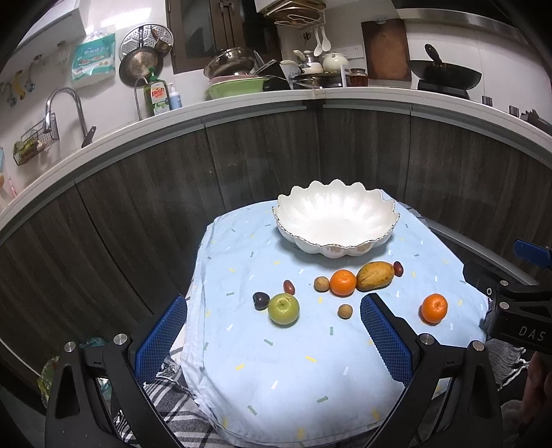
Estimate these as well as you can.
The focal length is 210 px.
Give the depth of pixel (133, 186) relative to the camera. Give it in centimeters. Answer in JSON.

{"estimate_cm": 47.3}

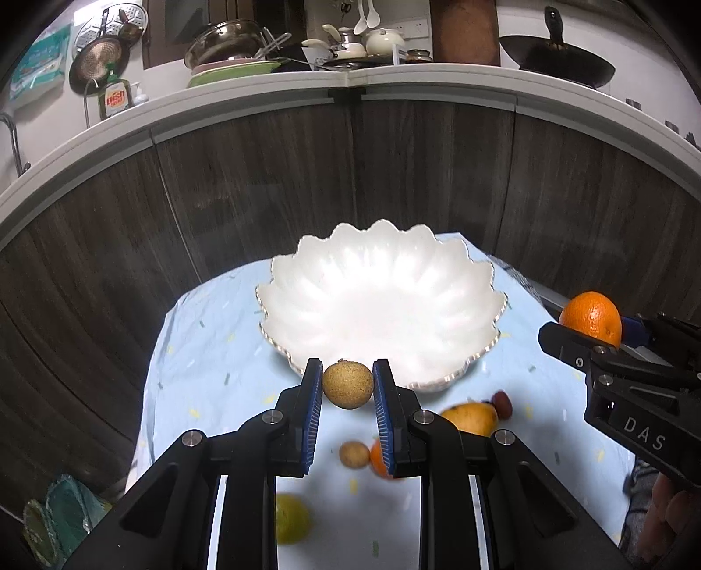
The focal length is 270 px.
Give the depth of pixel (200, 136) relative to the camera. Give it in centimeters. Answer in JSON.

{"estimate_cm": 35.1}

